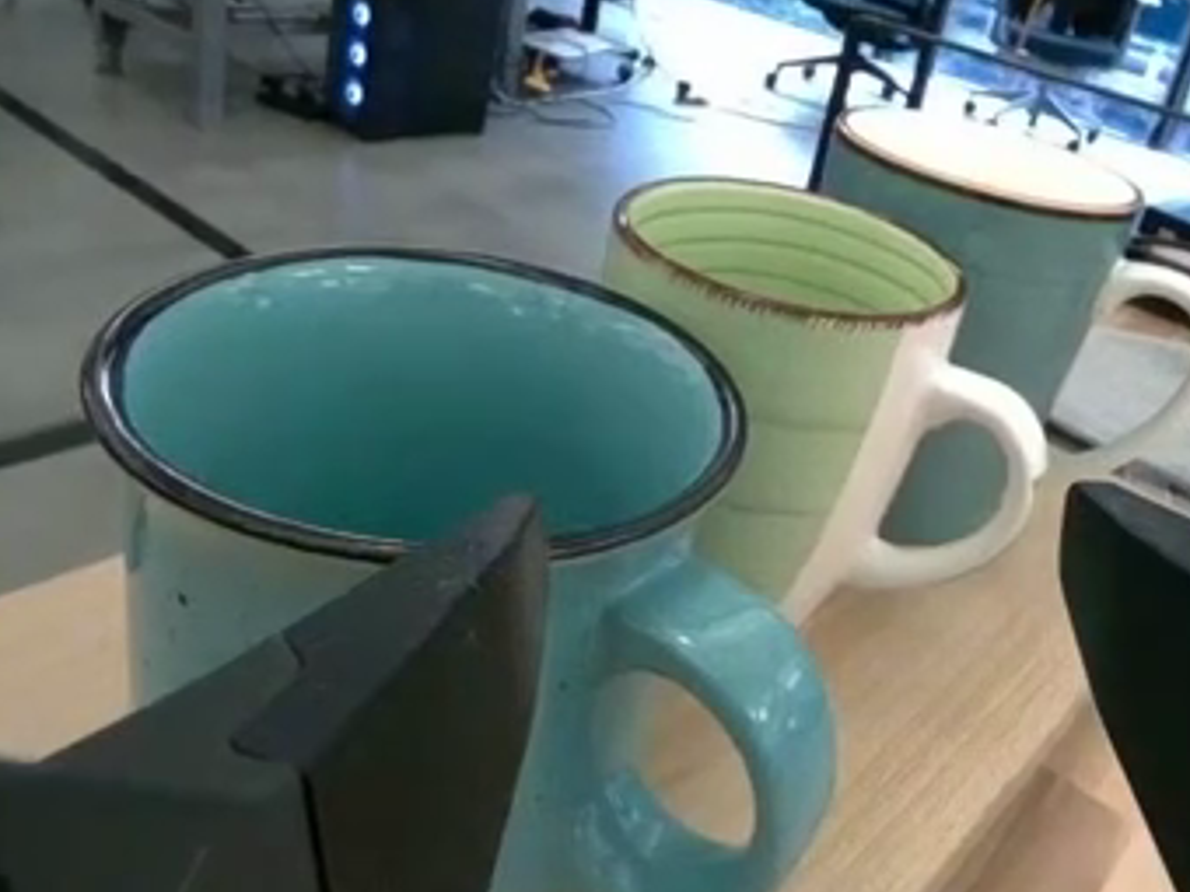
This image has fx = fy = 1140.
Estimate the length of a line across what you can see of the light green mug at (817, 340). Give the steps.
Real size ≈ 11.5 cm
Edges: (762, 183), (903, 585)
Size in the image = √((903 - 762)² + (585 - 183)²) = 426 px
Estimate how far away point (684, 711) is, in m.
0.28
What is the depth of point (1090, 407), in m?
0.58
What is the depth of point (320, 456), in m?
0.23
